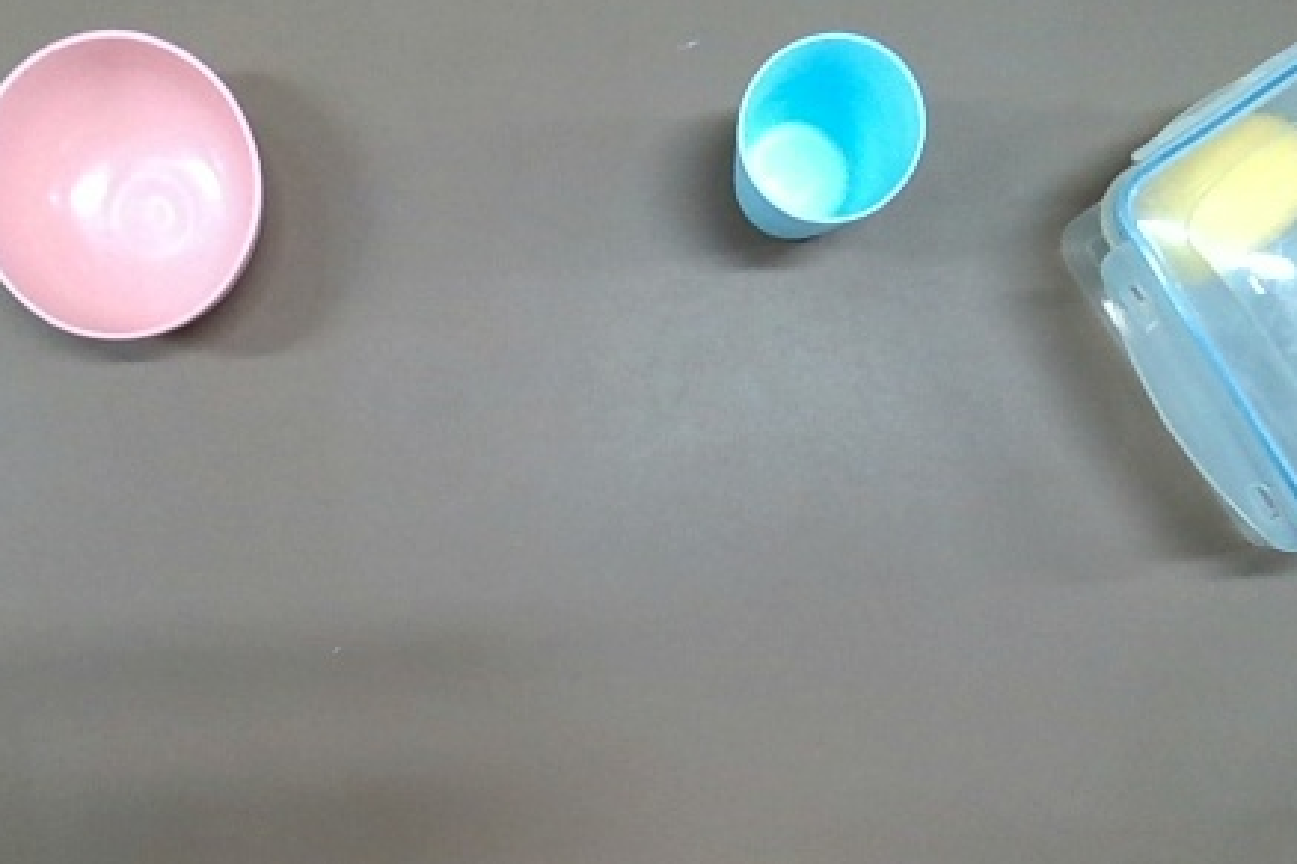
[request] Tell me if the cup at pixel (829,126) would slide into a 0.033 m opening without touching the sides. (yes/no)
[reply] no
